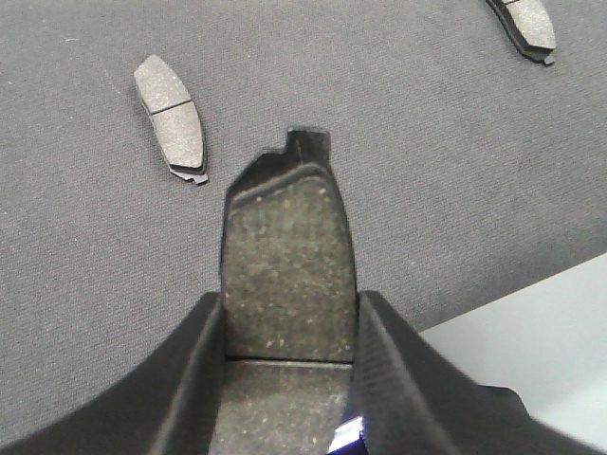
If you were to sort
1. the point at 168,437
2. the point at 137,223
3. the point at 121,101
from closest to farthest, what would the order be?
the point at 168,437 < the point at 137,223 < the point at 121,101

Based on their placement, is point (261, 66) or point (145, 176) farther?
point (261, 66)

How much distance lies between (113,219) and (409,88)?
25.2 centimetres

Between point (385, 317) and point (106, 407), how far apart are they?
58 millimetres

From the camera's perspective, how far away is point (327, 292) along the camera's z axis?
0.108 metres

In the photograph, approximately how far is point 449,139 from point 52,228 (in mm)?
303

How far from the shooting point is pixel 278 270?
0.351ft

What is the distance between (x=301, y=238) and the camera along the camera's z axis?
10.5cm

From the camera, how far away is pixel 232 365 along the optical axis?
0.366ft

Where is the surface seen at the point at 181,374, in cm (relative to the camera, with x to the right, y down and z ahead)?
(-1.9, 2.8, 7.9)

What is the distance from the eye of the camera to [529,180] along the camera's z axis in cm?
36.5

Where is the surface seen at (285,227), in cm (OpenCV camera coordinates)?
(-0.2, 0.4, 10.5)

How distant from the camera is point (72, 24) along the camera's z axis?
1.263ft

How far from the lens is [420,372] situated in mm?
80

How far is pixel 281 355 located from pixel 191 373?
35 mm

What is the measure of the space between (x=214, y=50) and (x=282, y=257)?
0.316m

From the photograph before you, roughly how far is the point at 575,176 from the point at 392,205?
14.9 centimetres

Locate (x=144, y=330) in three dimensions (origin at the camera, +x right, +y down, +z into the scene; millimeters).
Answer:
(-99, 82, 313)

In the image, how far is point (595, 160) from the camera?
37.3 cm

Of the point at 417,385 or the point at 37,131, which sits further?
the point at 37,131

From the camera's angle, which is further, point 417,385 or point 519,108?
point 519,108

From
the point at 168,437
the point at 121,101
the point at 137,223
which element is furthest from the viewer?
the point at 121,101

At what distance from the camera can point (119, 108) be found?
1.190ft
